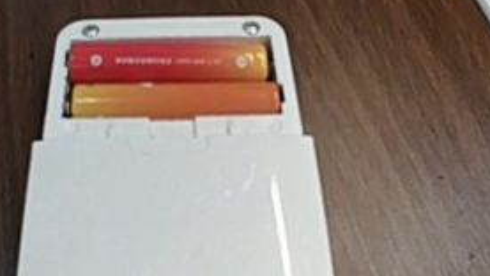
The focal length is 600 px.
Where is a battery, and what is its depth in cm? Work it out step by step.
Pixel: (183, 59)
Opposite edges: (69, 62), (267, 59)
Size in pixels = √((267 - 69)² + (62 - 59)²) = 198 px
True size ≈ 4.3 cm
Depth = focal length × true size / size in pixels = 600 × 4.3 / 198 = 13.0 cm
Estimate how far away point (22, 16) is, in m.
0.16
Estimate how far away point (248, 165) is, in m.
0.11
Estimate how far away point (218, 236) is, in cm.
10.0
